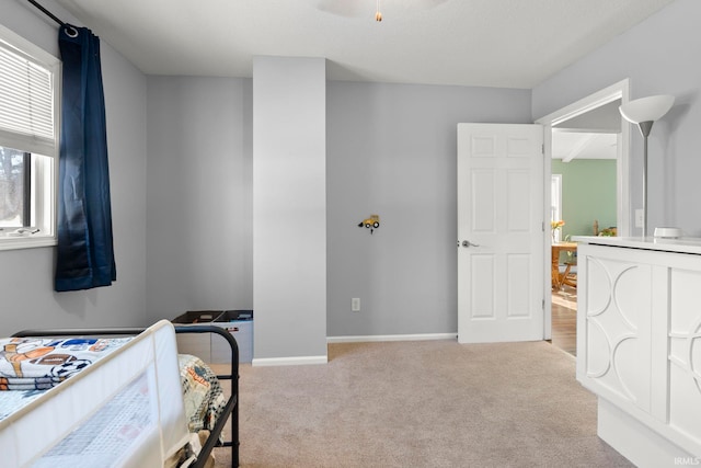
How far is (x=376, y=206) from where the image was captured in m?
3.50

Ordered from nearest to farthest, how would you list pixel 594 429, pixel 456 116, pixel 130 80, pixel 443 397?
1. pixel 594 429
2. pixel 443 397
3. pixel 130 80
4. pixel 456 116

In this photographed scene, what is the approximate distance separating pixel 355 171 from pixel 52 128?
224cm

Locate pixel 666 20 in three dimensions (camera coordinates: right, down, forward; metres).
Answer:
(1.92, -1.30, 2.21)

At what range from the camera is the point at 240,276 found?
3402mm

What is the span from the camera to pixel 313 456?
1.77 metres

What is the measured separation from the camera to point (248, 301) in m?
3.41

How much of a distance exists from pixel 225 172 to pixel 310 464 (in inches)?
99.8

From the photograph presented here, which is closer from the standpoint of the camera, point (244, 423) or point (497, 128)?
point (244, 423)

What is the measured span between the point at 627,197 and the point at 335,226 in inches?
89.7

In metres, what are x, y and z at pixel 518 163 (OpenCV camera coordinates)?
(1.59, -0.66, 3.43)

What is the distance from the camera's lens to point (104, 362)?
0.85m

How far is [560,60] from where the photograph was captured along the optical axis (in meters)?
2.99

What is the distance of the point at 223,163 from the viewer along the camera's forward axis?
3361 millimetres

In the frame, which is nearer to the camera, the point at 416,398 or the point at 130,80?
the point at 416,398

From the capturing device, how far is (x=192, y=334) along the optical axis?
295 cm

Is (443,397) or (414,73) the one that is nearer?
(443,397)

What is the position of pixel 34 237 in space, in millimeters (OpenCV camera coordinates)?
(-1744, 18, 2004)

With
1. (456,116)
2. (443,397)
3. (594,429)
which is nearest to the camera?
(594,429)

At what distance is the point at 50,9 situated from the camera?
7.01 feet

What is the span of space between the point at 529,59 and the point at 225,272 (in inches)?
126

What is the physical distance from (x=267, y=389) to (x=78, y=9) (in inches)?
108

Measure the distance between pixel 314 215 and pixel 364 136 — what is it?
1.03 metres
